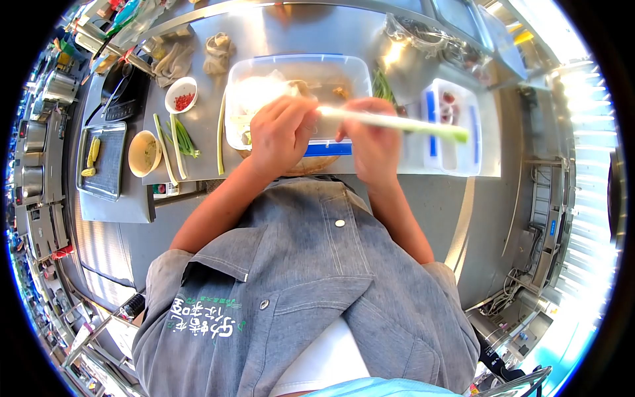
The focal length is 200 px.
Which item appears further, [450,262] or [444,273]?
[450,262]

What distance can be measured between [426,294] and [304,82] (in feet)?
1.96

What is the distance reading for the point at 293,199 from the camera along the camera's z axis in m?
0.34

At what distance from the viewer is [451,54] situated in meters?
0.60

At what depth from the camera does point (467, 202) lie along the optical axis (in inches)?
62.98

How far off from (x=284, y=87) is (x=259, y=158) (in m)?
0.30

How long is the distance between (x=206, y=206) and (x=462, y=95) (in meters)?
0.95

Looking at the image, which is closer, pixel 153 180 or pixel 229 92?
pixel 229 92

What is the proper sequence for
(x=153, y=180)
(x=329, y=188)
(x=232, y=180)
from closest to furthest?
(x=232, y=180) → (x=329, y=188) → (x=153, y=180)

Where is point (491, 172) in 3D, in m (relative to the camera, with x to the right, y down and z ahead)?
(0.903, -0.133, 0.742)

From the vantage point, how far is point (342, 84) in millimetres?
568

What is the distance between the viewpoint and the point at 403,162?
82.3cm

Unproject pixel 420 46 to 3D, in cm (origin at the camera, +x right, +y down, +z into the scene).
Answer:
(42.6, -61.9, 56.8)

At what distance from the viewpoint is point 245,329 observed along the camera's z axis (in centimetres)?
16.5

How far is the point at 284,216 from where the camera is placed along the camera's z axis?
0.29 meters

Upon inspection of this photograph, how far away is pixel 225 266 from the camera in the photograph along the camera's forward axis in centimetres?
20.4

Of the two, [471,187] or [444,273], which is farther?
[471,187]

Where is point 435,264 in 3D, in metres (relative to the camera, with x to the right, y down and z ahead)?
(0.223, 0.122, 0.318)

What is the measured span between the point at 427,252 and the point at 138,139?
39.67 inches

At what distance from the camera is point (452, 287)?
29.2 cm

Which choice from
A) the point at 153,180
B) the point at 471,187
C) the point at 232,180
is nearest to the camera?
the point at 232,180

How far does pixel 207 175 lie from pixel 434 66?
1103 mm

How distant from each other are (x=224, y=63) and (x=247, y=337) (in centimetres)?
83.4
